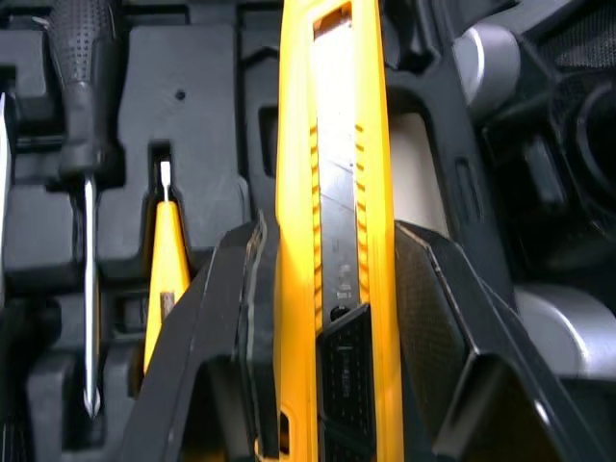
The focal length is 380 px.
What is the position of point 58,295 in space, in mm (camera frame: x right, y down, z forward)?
(-82, 21, 124)

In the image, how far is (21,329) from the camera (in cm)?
11.5

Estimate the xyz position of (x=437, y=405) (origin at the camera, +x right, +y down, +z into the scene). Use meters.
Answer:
(0.023, 0.031, 0.066)

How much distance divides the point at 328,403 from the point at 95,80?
0.426ft

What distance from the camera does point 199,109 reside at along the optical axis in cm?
13.5

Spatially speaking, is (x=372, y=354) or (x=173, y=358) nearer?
(x=173, y=358)

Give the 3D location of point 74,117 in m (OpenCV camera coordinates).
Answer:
(-0.079, -0.039, 0.128)

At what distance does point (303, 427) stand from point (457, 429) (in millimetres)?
36

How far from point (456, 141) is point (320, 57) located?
0.187 feet

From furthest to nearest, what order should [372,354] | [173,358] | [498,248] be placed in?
[498,248]
[372,354]
[173,358]

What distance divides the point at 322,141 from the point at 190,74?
0.07 m

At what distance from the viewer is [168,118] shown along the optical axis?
0.436 feet

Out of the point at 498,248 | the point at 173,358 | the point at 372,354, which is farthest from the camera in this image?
the point at 498,248

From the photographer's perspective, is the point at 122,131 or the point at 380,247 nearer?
the point at 380,247

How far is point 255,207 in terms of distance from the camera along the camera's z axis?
13.1 centimetres

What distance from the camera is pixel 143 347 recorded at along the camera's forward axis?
12.0cm

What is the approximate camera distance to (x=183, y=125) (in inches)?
5.24

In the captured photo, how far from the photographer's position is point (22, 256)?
0.12m

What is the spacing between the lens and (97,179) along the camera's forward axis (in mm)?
127

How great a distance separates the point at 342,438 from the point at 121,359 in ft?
0.24

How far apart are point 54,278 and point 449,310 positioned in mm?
121

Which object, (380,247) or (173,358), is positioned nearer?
(173,358)

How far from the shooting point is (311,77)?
102 millimetres
